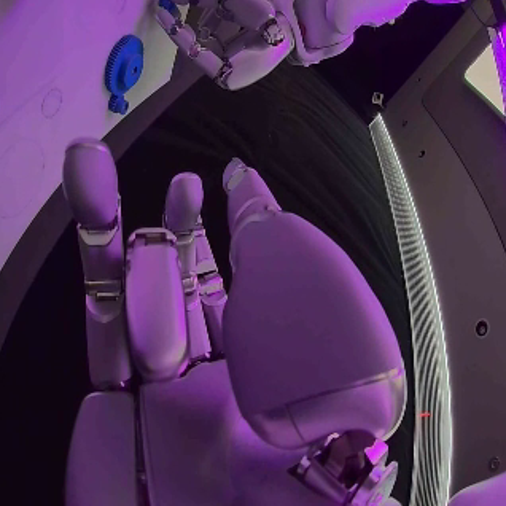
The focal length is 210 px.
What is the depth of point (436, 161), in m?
1.40
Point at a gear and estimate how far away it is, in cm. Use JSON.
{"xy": [123, 59], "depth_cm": 18.3}
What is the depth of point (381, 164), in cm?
203.4
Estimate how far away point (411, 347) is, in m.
1.14
